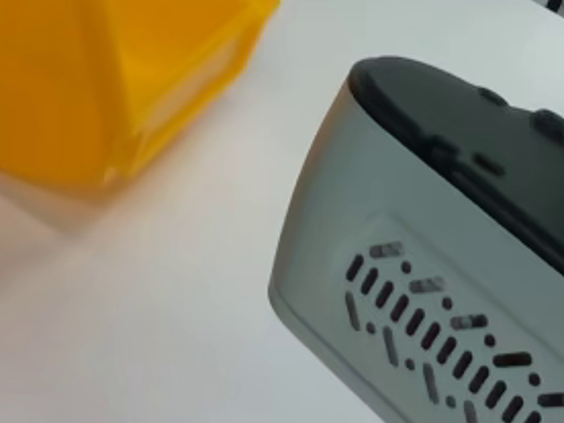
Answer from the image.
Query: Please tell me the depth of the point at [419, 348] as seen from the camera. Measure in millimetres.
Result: Its depth is about 144 millimetres.
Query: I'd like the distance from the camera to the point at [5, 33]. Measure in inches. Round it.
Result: That's 18 inches.
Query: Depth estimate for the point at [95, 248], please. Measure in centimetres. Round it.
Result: Estimated at 48 centimetres.
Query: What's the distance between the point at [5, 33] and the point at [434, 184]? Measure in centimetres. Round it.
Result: Best guess: 33 centimetres.
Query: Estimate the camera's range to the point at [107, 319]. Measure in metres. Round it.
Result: Its depth is about 0.45 metres.
